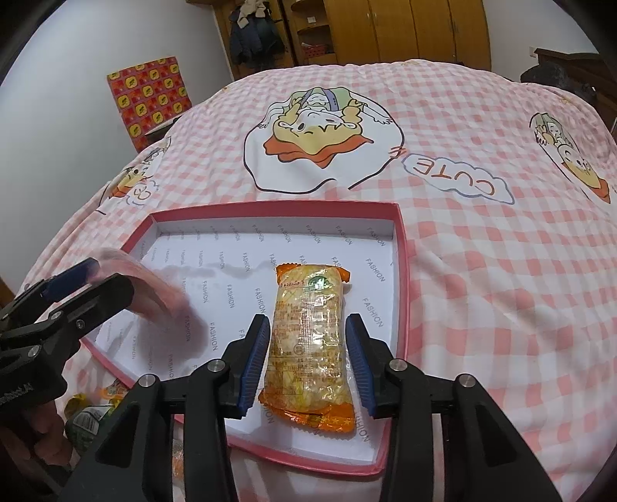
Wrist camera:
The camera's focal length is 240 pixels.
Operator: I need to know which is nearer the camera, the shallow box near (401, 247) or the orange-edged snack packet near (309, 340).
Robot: I'd say the orange-edged snack packet.
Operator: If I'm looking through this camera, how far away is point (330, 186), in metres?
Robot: I'd say 0.238 metres.
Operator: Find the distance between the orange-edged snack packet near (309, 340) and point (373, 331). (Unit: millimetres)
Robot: Approximately 44 millimetres.
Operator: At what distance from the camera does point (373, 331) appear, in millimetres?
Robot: I'd estimate 137 millimetres.
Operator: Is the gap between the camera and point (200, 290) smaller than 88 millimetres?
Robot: no
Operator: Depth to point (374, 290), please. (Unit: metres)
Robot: Somewhere near 0.155 metres.
